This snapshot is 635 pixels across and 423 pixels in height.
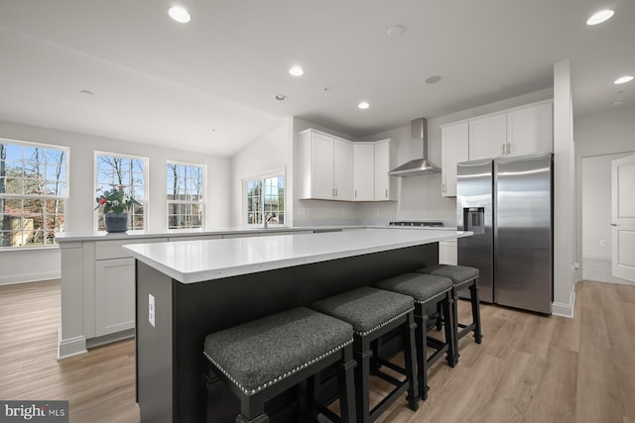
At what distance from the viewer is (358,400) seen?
1237 millimetres

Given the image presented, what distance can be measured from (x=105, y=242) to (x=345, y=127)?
4.02 meters

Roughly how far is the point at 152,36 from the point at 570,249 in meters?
4.68

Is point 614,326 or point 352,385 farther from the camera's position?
point 614,326

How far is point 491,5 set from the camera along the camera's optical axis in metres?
2.09

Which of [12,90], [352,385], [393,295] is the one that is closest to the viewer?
[352,385]

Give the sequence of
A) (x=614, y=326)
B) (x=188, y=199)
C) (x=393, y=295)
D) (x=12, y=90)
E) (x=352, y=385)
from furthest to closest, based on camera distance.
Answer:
(x=188, y=199)
(x=12, y=90)
(x=614, y=326)
(x=393, y=295)
(x=352, y=385)

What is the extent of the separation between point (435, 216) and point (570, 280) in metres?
1.84

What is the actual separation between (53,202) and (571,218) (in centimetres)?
748

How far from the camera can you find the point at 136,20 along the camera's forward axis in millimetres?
2311

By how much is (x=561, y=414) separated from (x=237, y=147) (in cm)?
598

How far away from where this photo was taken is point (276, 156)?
199 inches

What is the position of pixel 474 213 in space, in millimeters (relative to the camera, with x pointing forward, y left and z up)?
(3412, -1972, -25)

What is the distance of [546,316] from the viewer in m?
2.90

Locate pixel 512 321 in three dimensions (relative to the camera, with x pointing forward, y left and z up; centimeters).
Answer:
(277, -198, -112)

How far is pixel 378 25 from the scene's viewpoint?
2.34 m

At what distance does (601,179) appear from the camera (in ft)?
20.6

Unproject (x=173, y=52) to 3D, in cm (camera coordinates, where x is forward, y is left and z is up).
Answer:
(275, 146, 160)

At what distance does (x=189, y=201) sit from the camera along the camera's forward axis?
19.8 ft

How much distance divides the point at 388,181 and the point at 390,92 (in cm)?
161

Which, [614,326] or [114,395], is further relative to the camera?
[614,326]

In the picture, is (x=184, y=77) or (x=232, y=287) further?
(x=184, y=77)

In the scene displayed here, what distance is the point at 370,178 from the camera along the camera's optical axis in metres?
4.92
